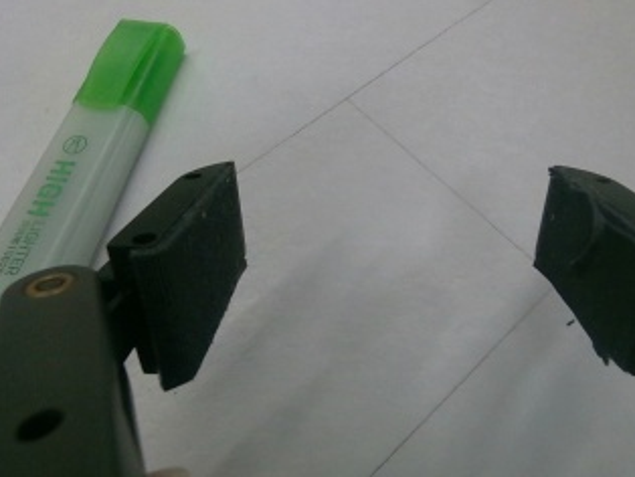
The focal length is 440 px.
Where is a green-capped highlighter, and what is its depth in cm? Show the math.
Location: (53, 227)
Endpoints: (34, 176), (107, 218)
Apparent span = √((107 − 34)² + (218 − 176)²) = 84 px
Physical span ≈ 2.4 cm
Distance = focal length × physical span / apparent span = 440 × 2.4 / 84 = 12.6 cm
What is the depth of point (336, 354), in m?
0.118
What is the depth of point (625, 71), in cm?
16.0
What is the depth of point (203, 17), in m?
0.176
